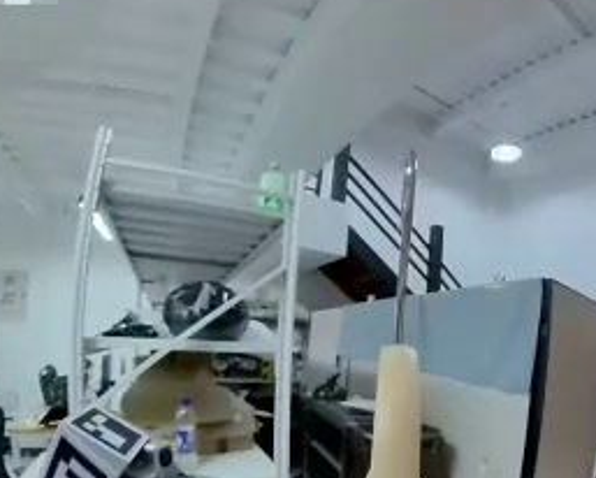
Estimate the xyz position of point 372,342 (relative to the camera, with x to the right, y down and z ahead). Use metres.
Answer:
(0.563, 0.782, 2.607)

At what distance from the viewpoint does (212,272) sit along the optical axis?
235.6 cm

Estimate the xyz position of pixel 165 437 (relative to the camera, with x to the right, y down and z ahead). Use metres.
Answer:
(-0.526, 0.681, 1.156)

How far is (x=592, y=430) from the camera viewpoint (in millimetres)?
1390

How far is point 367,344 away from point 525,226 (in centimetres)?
599.3

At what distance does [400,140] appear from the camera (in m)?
6.51

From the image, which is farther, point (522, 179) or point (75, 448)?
point (522, 179)

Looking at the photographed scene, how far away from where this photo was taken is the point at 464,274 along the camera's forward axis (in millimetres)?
6305

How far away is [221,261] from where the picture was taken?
6.592 ft

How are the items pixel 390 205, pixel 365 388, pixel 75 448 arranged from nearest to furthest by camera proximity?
pixel 75 448 → pixel 365 388 → pixel 390 205

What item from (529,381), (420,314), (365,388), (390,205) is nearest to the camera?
(529,381)

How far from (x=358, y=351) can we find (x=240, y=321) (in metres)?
1.85

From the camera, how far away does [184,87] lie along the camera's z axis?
222.7 cm

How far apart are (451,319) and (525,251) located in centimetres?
606.1

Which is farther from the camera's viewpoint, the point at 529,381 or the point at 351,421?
the point at 351,421

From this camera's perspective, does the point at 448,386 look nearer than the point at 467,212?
Yes

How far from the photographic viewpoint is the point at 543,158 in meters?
6.72

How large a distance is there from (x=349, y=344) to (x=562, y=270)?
17.484 feet

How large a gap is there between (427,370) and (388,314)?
24.61 inches

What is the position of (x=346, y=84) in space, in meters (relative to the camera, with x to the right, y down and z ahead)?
(0.186, -0.676, 1.582)

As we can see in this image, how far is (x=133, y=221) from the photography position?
1.39 meters

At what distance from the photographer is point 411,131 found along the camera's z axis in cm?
672.6

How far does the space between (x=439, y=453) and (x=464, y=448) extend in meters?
0.15
